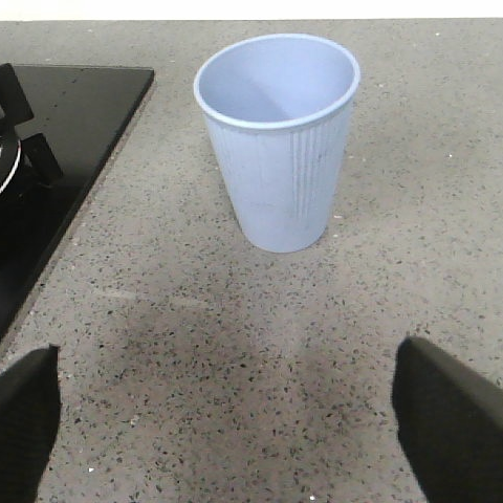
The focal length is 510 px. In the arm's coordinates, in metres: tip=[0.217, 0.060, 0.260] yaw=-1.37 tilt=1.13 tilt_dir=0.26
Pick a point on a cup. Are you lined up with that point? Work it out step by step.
Cup: at (275, 93)
Going straight down, the gripper lands: below the picture
Gap right in the picture ≈ 0.024 m
Gap up in the picture ≈ 0.209 m
Picture right, in the arm's axes = (cos(yaw), sin(yaw)) = (cos(-1.37), sin(-1.37)) = (0.199, -0.980)
Picture up, in the arm's axes = (-sin(yaw), cos(yaw)) = (0.980, 0.199)
Move = gap right · picture right + gap up · picture up = 0.024 · (0.199, -0.980) + 0.209 · (0.980, 0.199) = (0.210, 0.018) m
Target = tip + move = (0.217, 0.060) + (0.210, 0.018) = (0.427, 0.078) m
Distance to move = √(0.210² + 0.018²) = 0.211 m
Lined up (within 0.02 m)? 0.211 ≥ 0.02, so no
